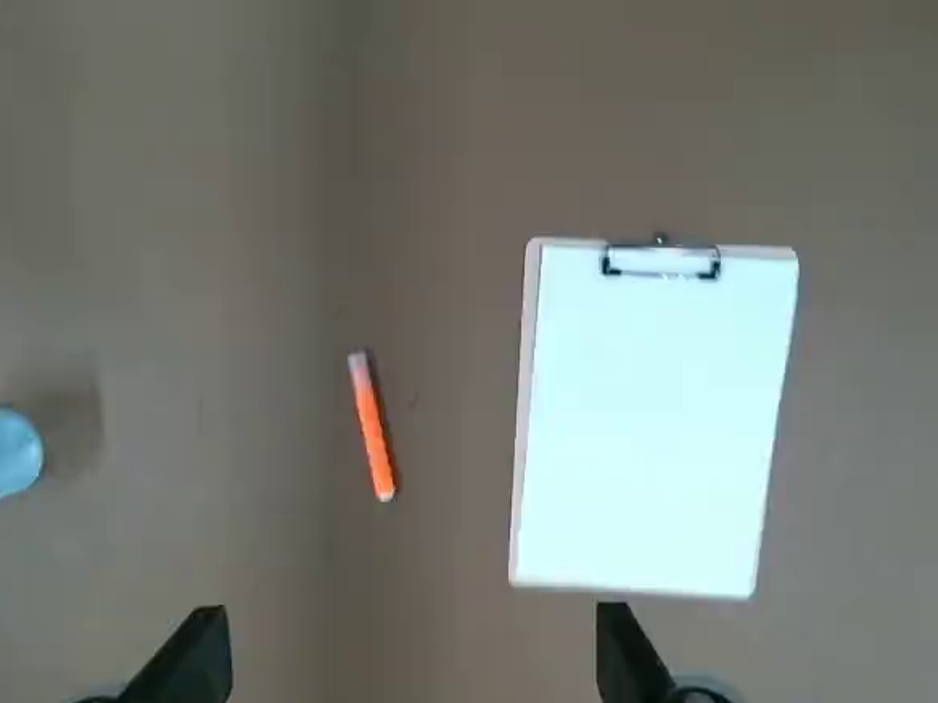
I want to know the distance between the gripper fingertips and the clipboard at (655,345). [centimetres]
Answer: About 42.3 centimetres
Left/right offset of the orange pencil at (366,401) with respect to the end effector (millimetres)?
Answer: 68 millimetres to the left
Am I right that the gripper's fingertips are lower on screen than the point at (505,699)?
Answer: No
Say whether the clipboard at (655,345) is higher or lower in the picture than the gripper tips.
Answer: Higher
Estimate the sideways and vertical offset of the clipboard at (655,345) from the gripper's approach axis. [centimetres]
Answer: 17.9 centimetres to the right and 4.8 centimetres up
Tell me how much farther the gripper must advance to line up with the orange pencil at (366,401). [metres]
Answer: About 0.391 metres
